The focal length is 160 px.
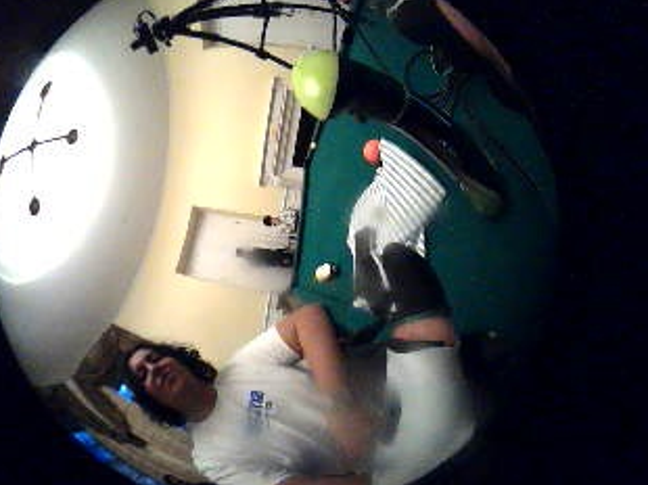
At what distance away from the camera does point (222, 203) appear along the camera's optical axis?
308.6 cm

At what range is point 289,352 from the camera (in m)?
0.434

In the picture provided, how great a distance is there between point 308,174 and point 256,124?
2096 millimetres

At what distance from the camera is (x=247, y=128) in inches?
92.22

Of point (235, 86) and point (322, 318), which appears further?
point (235, 86)

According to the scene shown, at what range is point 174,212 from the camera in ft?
8.704

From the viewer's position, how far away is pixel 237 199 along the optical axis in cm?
312.2

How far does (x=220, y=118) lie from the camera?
6.756 ft

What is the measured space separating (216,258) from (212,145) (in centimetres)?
236.9

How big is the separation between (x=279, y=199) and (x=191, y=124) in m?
2.494

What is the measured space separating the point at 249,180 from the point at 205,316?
2.850 meters

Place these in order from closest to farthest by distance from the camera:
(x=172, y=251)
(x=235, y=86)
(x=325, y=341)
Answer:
(x=325, y=341), (x=235, y=86), (x=172, y=251)

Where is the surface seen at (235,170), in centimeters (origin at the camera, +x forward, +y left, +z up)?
(275.5, 175.1, 148.7)

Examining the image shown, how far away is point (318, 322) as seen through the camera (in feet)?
1.432

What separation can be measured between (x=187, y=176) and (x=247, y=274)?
2591 mm

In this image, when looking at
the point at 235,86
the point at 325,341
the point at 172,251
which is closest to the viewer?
the point at 325,341

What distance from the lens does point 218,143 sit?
7.675 ft

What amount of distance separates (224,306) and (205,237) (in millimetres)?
1565

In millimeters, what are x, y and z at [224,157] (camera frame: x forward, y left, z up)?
(2548, 1907, 1713)

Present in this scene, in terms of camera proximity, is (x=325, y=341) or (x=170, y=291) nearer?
(x=325, y=341)

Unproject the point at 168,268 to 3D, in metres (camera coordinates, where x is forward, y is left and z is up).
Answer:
(2.309, 3.113, -0.630)

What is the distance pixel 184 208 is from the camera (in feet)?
8.944

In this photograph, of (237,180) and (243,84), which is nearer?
(243,84)
